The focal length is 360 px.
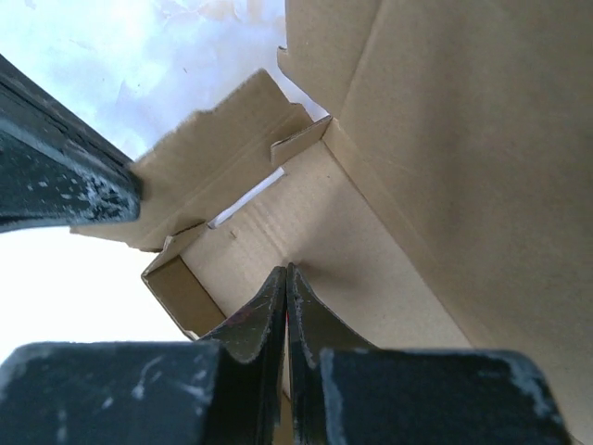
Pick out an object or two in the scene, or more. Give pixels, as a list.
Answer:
- box [444, 138]

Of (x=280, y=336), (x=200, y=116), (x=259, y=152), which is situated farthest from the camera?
(x=259, y=152)

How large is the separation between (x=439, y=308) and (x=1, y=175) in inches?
5.82

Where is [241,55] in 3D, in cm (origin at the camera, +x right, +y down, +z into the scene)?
(-2.2, -6.9, 14.7)

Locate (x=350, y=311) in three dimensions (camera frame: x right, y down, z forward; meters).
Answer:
(0.023, 0.036, 0.153)

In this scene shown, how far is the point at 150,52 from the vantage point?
0.15 m

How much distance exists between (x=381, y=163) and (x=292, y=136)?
0.110ft

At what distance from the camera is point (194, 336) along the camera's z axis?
144 mm

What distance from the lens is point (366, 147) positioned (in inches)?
4.43

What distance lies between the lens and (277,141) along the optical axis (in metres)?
0.13

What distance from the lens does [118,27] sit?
0.507 ft

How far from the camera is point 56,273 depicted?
0.18m

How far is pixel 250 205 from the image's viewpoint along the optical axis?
0.504 feet

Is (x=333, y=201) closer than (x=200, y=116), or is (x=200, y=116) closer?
(x=200, y=116)

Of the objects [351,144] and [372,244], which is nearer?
[351,144]

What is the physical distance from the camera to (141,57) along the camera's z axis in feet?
0.51

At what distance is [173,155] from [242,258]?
0.06 metres

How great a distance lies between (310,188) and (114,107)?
0.10 m
